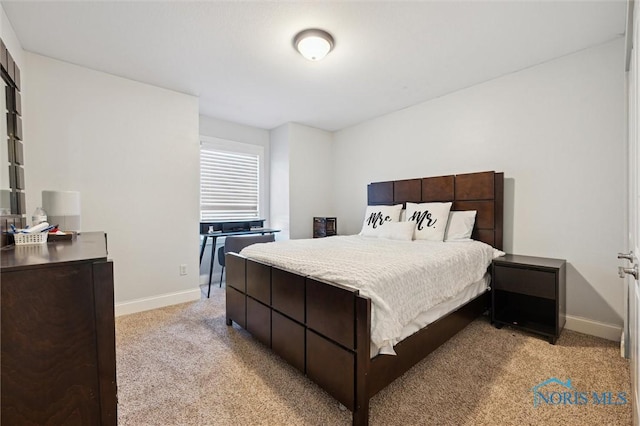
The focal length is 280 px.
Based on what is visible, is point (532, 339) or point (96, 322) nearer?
point (96, 322)

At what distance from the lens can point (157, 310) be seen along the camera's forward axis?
302 cm

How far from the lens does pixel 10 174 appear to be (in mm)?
2023

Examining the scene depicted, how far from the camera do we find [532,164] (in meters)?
2.71

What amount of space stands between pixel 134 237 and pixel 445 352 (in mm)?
3212

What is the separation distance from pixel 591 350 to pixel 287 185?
3.82 metres

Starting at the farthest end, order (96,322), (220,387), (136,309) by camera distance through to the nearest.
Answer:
(136,309) > (220,387) > (96,322)

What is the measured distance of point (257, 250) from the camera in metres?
2.42

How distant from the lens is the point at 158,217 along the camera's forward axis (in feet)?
10.4

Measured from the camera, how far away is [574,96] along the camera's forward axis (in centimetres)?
247

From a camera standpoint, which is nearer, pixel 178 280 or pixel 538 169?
pixel 538 169

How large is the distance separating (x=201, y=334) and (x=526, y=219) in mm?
3291

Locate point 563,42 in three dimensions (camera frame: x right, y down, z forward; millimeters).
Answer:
(2054, -1438, 2326)

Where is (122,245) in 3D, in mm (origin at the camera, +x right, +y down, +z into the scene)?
(-2089, 344, 2916)

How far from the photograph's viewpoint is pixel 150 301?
10.0 feet

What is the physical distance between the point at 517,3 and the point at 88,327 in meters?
2.97

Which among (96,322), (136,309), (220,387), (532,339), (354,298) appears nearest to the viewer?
(96,322)

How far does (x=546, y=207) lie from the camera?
2.63 meters

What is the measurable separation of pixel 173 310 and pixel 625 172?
4.35 metres

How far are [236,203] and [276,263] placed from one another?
8.87 ft

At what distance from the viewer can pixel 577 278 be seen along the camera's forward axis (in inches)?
97.3

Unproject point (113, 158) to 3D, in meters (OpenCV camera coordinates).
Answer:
(-2.15, -0.57, 2.87)

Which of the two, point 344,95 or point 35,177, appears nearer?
point 35,177
